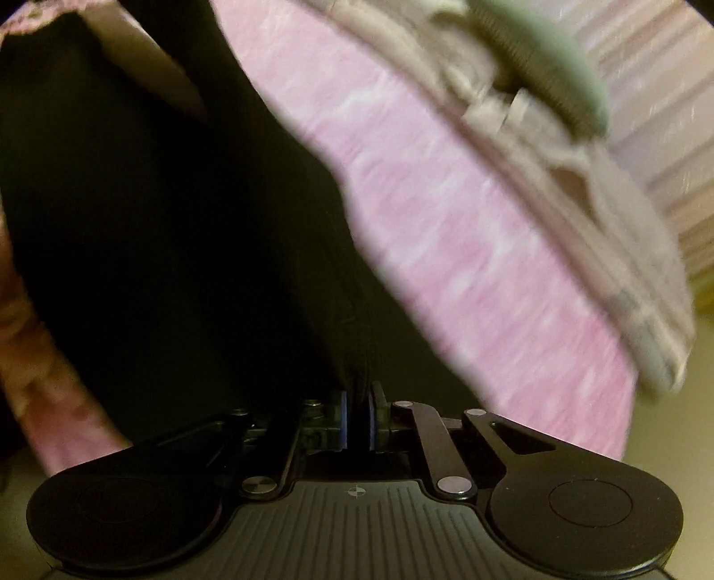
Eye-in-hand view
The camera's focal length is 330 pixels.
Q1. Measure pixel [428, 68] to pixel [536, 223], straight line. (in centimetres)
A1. 36.4 cm

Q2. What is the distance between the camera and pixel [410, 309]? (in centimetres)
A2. 34.1 cm

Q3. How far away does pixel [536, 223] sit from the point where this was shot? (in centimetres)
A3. 55.8 cm

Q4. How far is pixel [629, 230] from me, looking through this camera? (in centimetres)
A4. 47.2 cm

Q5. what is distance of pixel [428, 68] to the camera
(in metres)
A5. 0.499 m

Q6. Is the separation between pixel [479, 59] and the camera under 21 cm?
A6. no

